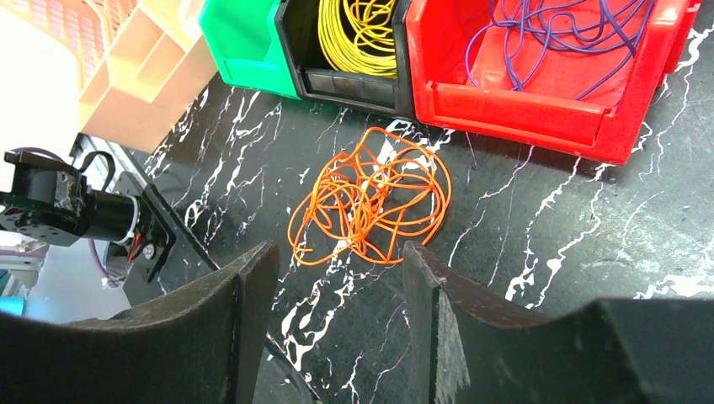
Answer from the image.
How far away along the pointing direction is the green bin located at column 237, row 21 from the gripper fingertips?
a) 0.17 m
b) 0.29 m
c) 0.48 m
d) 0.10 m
b
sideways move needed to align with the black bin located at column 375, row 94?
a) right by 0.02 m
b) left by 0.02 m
a
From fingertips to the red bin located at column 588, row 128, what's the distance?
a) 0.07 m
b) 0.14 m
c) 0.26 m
b
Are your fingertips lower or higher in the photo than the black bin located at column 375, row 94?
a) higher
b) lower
b
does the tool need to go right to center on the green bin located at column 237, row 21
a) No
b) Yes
a
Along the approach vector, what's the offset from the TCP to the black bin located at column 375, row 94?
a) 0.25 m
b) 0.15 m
b
